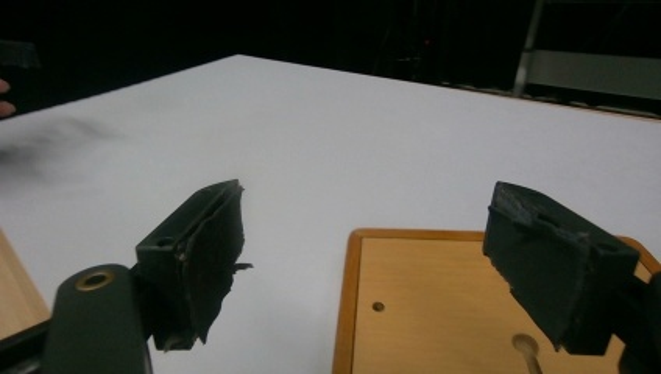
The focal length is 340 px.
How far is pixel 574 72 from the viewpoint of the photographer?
1509 millimetres

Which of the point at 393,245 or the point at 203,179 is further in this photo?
the point at 203,179

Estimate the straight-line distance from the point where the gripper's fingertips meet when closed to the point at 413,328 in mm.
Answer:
88

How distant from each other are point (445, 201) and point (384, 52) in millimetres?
1596

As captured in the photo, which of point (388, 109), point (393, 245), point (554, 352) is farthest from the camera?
point (388, 109)

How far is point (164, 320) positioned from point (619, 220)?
30.3 centimetres

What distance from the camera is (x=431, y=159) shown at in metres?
0.33

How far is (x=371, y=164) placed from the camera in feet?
1.10

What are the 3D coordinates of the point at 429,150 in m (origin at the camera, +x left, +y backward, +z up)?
(-0.103, -0.349, 0.037)

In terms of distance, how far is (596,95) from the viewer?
157.1 centimetres

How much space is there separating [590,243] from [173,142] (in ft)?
1.39

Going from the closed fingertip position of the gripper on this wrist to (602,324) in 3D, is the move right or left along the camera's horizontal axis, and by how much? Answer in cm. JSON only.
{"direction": "right", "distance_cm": 4.2}

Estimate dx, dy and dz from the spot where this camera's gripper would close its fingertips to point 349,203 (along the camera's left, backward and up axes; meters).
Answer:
(-0.008, -0.172, -0.008)

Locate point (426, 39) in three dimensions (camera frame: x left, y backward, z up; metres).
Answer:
(-0.535, -1.875, 0.816)

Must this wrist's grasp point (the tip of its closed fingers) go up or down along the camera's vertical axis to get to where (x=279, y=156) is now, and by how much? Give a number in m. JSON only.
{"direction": "up", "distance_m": 0.038}

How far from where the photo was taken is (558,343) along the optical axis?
6.9cm

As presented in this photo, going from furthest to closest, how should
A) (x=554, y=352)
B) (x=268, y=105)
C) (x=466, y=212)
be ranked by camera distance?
(x=268, y=105)
(x=466, y=212)
(x=554, y=352)

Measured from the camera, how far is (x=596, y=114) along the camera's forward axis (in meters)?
0.39

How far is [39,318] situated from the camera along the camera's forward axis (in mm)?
209

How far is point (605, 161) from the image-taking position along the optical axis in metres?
0.31

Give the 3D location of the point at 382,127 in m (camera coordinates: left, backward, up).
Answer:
(-0.063, -0.404, 0.071)

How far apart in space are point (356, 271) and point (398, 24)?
1.82 meters

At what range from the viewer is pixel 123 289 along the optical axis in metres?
0.06

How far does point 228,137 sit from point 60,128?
26.3 cm

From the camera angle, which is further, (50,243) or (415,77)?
(415,77)

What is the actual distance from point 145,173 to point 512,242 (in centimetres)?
35.7

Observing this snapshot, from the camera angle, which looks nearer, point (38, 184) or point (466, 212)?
point (466, 212)
